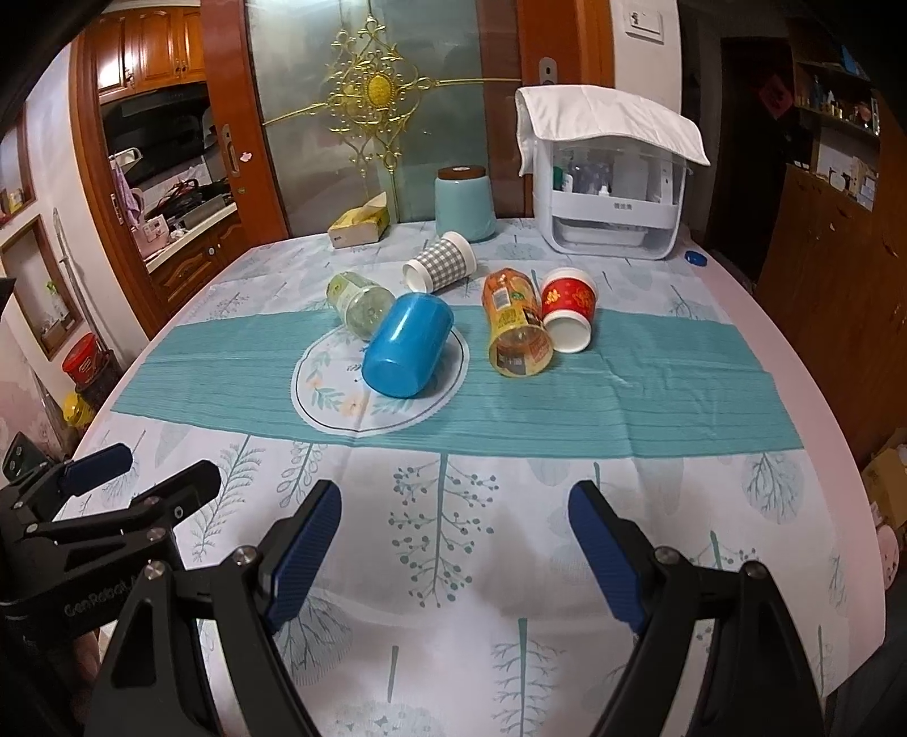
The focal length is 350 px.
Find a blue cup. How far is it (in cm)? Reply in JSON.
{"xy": [404, 349], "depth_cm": 31.0}
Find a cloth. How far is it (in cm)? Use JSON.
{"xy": [454, 584], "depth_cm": 21.2}
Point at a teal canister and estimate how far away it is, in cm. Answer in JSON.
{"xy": [464, 208], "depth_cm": 55.0}
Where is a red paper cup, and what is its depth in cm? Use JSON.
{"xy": [568, 290], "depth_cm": 34.9}
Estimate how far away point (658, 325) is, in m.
0.394
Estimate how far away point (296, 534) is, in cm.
8.5
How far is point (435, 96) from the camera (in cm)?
53.8
